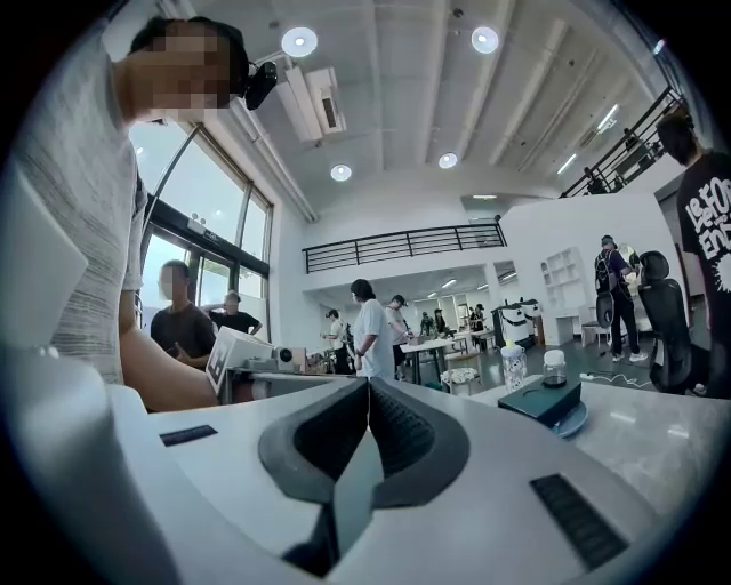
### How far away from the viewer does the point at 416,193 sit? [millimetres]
4725

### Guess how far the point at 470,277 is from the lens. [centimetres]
515.9

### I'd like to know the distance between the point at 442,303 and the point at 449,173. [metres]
4.527

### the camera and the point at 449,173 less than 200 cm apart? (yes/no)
no

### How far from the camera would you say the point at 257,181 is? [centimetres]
300.3

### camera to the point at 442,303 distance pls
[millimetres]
6034

